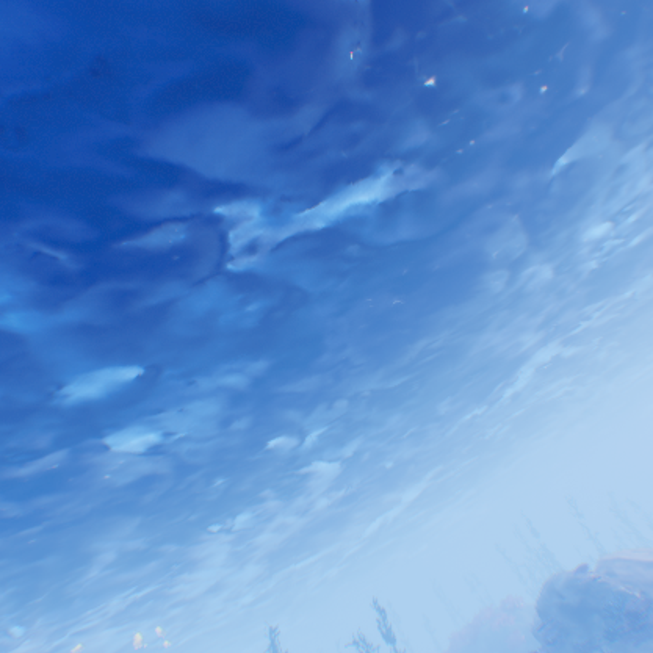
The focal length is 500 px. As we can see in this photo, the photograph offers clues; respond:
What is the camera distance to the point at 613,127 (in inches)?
490

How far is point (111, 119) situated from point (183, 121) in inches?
38.2

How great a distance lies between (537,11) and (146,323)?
934 cm

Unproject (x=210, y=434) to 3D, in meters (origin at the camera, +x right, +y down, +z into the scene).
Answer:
(-3.37, 3.17, 15.02)

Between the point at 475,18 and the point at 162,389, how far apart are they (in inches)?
395

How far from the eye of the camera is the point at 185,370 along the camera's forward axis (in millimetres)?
12025

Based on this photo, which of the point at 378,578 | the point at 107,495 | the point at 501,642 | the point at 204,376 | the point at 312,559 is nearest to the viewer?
the point at 204,376

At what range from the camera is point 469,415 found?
27.1 m

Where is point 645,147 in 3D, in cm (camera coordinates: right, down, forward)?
(929, -519, 1399)

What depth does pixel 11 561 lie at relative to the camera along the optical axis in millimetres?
15314

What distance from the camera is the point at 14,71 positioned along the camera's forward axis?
5.99 m

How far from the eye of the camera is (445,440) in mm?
28814

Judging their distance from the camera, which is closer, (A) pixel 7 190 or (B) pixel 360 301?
(A) pixel 7 190

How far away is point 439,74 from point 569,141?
521 cm

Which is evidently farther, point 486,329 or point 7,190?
point 486,329

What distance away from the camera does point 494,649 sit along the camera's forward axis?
90.3 feet

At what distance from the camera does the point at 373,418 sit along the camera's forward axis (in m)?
20.5

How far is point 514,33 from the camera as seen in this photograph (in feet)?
28.8

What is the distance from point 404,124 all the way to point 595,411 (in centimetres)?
4765

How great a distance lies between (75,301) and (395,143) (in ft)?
21.3

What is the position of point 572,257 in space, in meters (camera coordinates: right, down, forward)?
(8.84, -2.48, 17.47)

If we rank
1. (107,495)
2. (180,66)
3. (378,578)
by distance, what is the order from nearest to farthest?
(180,66)
(107,495)
(378,578)

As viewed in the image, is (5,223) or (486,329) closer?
(5,223)
